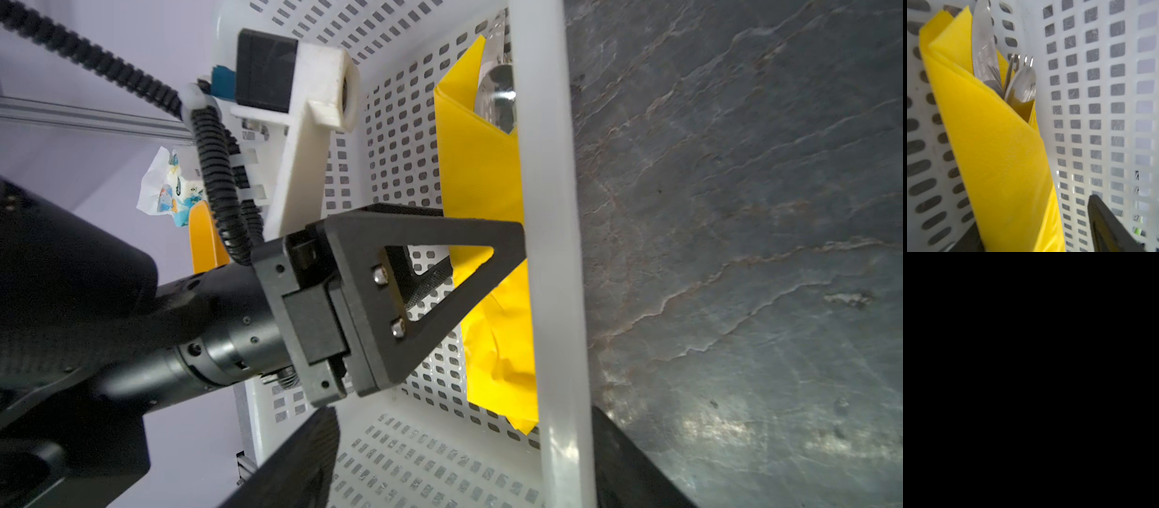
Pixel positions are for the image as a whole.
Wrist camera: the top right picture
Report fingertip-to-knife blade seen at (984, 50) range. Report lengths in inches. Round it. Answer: 4
